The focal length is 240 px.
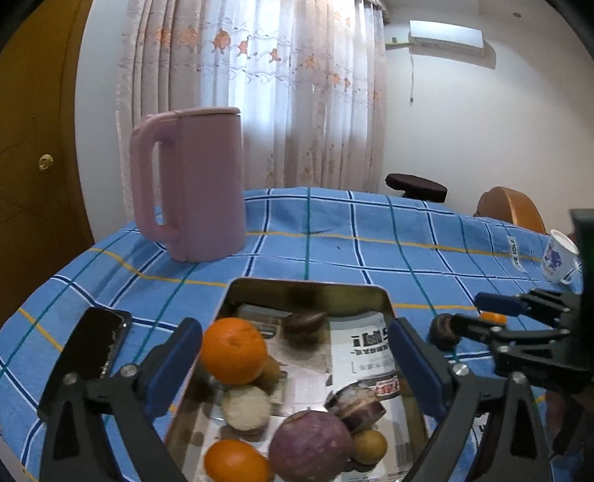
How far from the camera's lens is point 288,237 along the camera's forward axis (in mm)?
395

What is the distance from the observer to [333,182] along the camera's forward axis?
1.796 metres

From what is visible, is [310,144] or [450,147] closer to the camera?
[310,144]

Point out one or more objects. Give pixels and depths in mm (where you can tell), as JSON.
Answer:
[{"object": "white cup", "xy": [558, 256]}, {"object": "purple fruit", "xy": [311, 449], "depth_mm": 84}, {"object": "dark wrinkled fruit", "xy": [303, 325], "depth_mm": 200}, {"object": "tall pink jug", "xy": [192, 182], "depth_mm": 278}, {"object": "metal tray", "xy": [307, 290], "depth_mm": 220}, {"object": "black phone", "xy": [89, 352]}]

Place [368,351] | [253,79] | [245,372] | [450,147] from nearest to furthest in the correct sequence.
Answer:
1. [245,372]
2. [368,351]
3. [253,79]
4. [450,147]

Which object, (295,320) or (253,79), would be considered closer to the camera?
(295,320)

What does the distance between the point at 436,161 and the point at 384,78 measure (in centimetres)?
102.9

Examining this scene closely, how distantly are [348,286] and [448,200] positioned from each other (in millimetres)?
2553

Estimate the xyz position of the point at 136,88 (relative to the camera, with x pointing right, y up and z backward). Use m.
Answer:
(-0.531, 0.522, -0.538)

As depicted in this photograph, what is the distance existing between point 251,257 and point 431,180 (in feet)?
8.202

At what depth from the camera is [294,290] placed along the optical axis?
222 millimetres

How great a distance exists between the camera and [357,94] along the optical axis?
5.739ft

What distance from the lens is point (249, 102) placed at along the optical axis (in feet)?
3.391

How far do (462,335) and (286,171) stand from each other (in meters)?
1.357

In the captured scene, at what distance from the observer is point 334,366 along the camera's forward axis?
0.598 feet

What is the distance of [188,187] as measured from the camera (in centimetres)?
27.9

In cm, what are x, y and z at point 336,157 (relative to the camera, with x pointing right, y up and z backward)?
(30.0, 63.5, -170.7)

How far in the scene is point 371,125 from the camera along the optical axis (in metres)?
2.029
